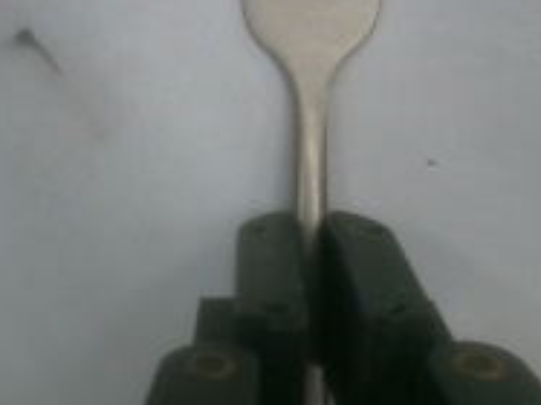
Operator: Depth reading at the point at (146, 270)?
(A) 0.076 m
(B) 0.111 m
(C) 0.051 m
(D) 0.163 m
Robot: (B)
Operator: What's the camera-distance offset of the point at (146, 302) beyond the point at (365, 322)?
(A) 0.020 m
(B) 0.041 m
(C) 0.005 m
(D) 0.010 m
Robot: (B)
Operator: Could you work out the distance between the point at (365, 322) and the point at (189, 183)?
(A) 0.050 m
(B) 0.031 m
Robot: (A)
Operator: Estimate the real-world distance between the point at (146, 270) and the point at (15, 62).
(A) 0.042 m
(B) 0.026 m
Robot: (A)
Operator: Estimate how far the point at (18, 206) lies from the point at (250, 85) in the physical scene.
(A) 0.046 m
(B) 0.022 m
Robot: (A)
